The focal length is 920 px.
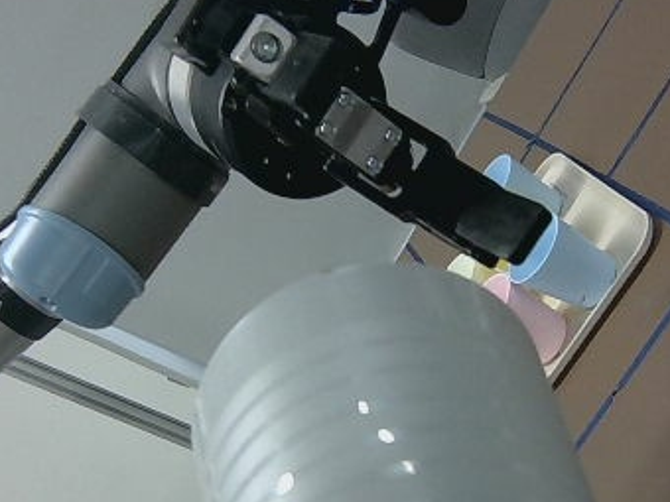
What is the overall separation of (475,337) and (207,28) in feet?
0.89

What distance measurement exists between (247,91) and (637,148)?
684mm

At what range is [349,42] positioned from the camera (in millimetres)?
367

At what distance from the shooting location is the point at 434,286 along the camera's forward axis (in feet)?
0.51

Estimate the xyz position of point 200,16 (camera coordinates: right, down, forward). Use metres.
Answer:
(-0.054, -0.094, 0.384)

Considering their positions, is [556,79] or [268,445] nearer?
[268,445]

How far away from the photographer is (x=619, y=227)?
0.91m

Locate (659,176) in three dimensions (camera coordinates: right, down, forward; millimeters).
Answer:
(319, -74, 902)

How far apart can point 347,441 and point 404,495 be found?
0.040 feet

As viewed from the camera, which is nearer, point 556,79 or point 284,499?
point 284,499

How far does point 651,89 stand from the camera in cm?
99.9

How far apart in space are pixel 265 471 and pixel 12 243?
0.39 meters

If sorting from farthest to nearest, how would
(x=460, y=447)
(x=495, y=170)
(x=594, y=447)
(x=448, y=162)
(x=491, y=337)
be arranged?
(x=495, y=170)
(x=594, y=447)
(x=448, y=162)
(x=491, y=337)
(x=460, y=447)

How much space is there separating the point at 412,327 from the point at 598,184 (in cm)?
90.2

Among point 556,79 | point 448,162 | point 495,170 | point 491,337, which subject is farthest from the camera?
point 556,79

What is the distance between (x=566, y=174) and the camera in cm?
107.4

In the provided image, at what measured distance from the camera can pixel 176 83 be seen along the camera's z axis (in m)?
0.44

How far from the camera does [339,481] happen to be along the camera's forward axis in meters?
0.12

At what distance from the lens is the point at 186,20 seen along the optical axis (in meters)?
0.40

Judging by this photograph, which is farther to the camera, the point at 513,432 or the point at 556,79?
the point at 556,79

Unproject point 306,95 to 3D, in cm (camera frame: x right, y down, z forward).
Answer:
(-1.1, -5.9, 35.5)

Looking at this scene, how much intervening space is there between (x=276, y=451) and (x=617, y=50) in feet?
3.55

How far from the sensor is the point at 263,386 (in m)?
0.14
